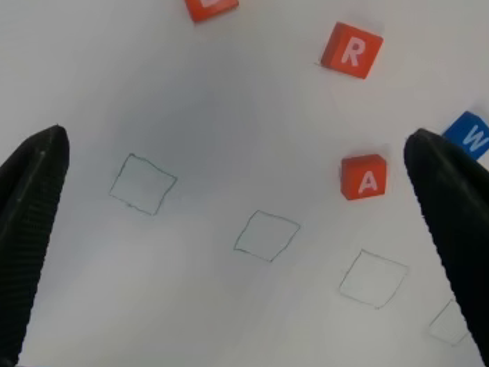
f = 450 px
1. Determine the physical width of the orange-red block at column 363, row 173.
3.3 cm
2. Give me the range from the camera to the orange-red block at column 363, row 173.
33.1 cm
